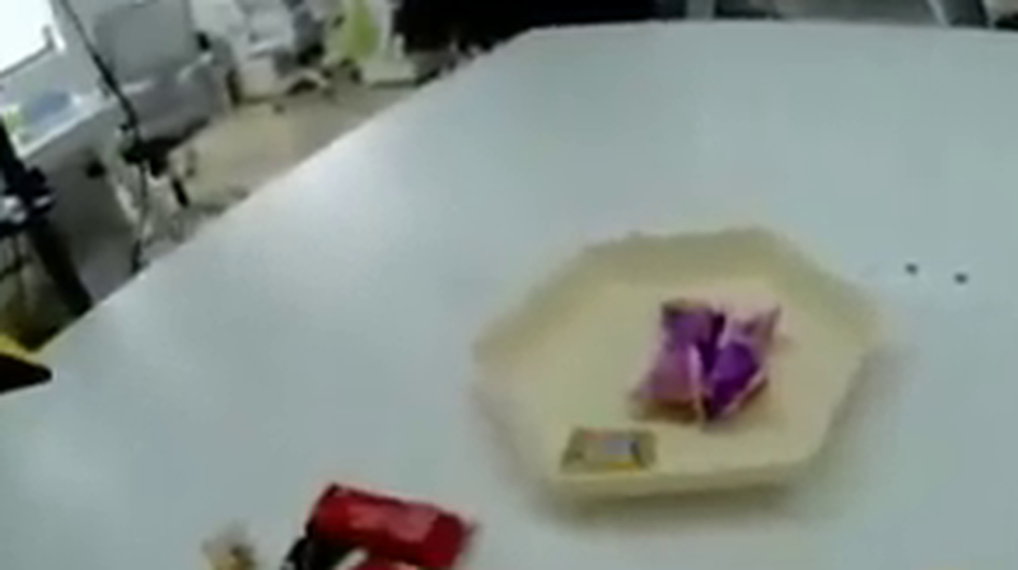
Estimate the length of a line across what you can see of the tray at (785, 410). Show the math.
Real span ≈ 20.7 cm
Edges: (481, 376), (869, 351)
Apparent span = √((869 − 481)² + (376 − 351)²) = 389 px
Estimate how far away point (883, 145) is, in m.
0.59
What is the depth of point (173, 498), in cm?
38.6
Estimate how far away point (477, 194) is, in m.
0.66
